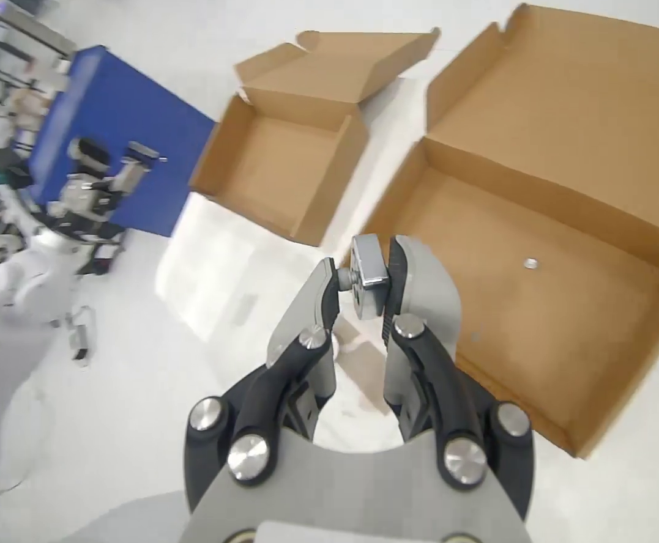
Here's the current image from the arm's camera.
Distance of the spot at (x=417, y=307) from the lens?
A: 5.9 cm
B: 9.9 cm
B: 9.9 cm

How far does the camera sit from the spot at (x=152, y=373)?
A: 188.9 cm
B: 284.2 cm
A: 188.9 cm

Along the viewing direction, how far away is the washer at (x=530, y=263)?
A: 33.0 cm
B: 17.9 cm
C: 60.8 cm
D: 9.7 cm
A: 33.0 cm

between the spot at (x=576, y=391) and the spot at (x=390, y=28) which is further from camera
A: the spot at (x=390, y=28)
B: the spot at (x=576, y=391)
A: the spot at (x=390, y=28)

In three-dimensional space, how far apart are the spot at (x=152, y=373) and the washer at (x=530, y=263)?
A: 60.4 cm
B: 114.1 cm
C: 215.5 cm
D: 407.0 cm
C: 215.5 cm

